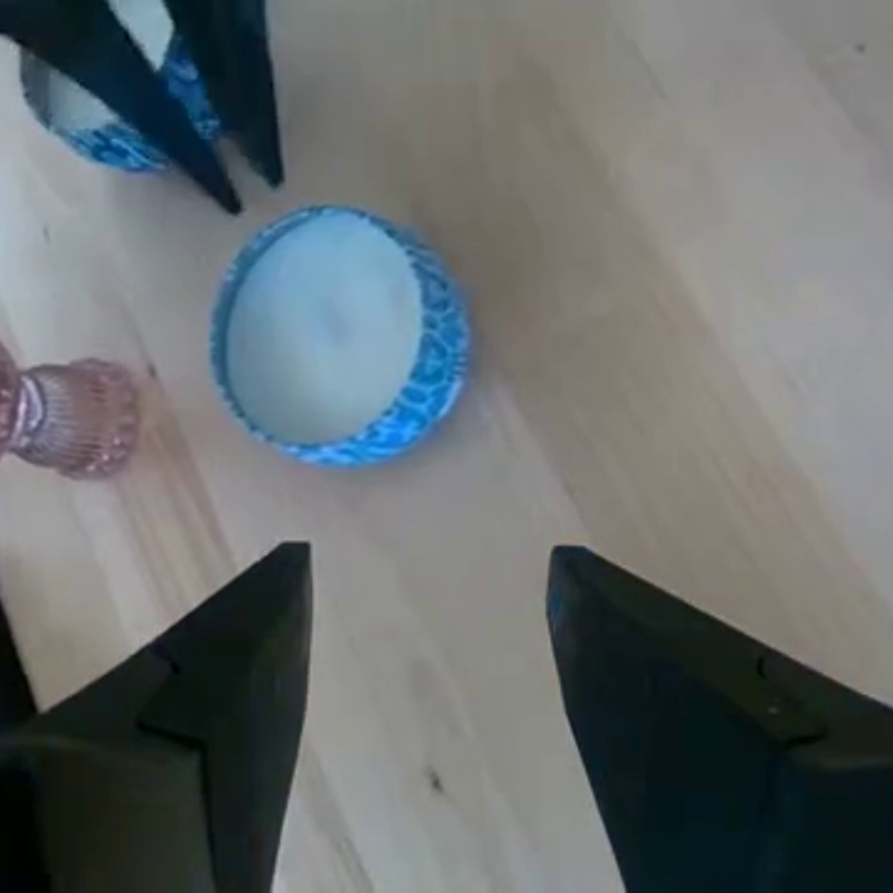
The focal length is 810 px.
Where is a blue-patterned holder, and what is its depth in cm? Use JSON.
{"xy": [430, 393], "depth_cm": 18.6}
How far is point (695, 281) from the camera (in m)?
0.186
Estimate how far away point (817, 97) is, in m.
0.178
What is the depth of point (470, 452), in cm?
20.6
